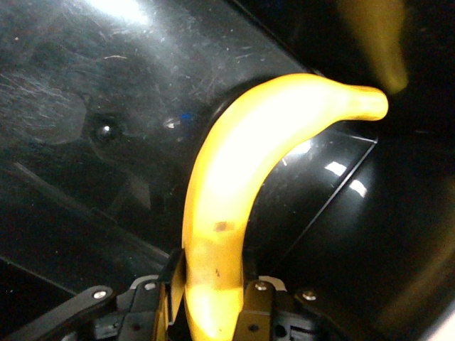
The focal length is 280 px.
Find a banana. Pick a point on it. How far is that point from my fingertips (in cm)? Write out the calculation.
Where the fingertips would meet: at (212, 277), depth: about 16.4 cm
Banana: at (285, 110), depth: about 13.8 cm
Ahead = object depth - fingertip depth = 13.8 - 16.4 = -2.6 cm
Right of the fingertips: about 3.8 cm
Down from the fingertips: about -9.4 cm
Total distance = sqrt(ahead^2 + right^2 + down^2) = sqrt((-2.6)^2 + 3.8^2 + (-9.4)^2) = 10.5 cm
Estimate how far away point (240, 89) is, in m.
0.17
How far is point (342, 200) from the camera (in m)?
0.19
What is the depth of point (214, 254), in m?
0.14
